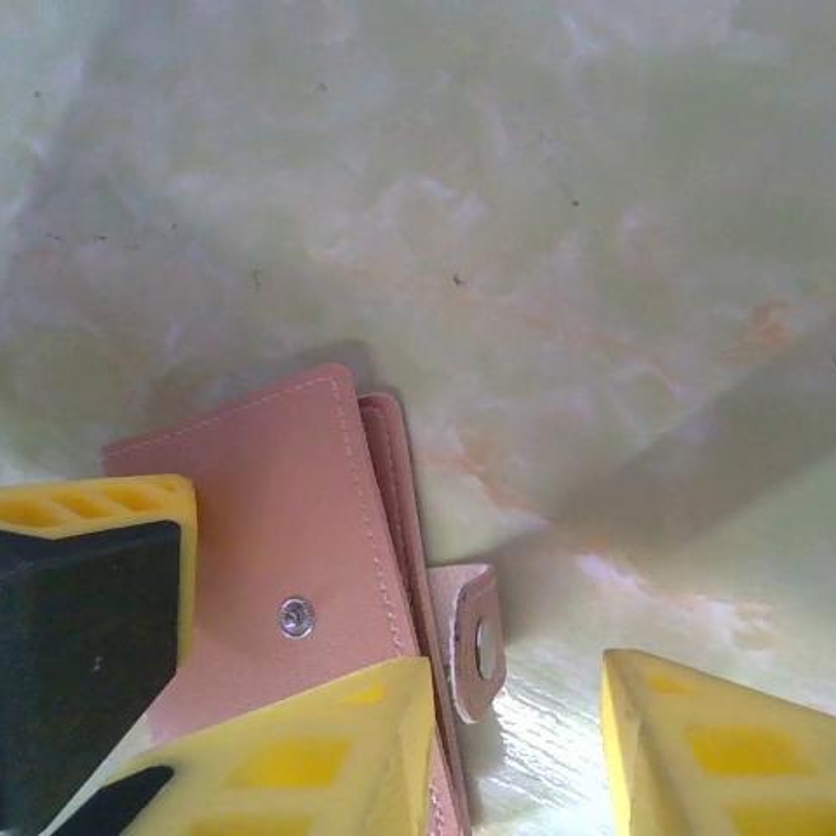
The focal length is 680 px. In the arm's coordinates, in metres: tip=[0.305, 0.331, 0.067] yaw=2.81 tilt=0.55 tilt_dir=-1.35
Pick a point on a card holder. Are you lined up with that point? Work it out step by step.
Card holder: at (314, 582)
Spot straight below the gripper: (591, 595)
Offset right in the image ~ -0.062 m
Offset up in the image ~ 0.002 m
Image right, in the arm's axes = (cos(yaw), sin(yaw)) = (cos(2.81), sin(2.81)) = (-0.946, 0.326)
Image up, in the arm's axes = (-sin(yaw), cos(yaw)) = (-0.326, -0.946)
Move = offset right * image right + offset up * image up = -0.062 * (-0.946, 0.326) + 0.002 * (-0.326, -0.946) = (0.058, -0.022) m
New position = tip + move = (0.305, 0.331) + (0.058, -0.022) = (0.363, 0.309) m
Length of the move = sqrt(0.058**2 + (-0.022)**2) = 0.062 m
Lined up (within 0.02 m)? 0.062 >= 0.02, so no
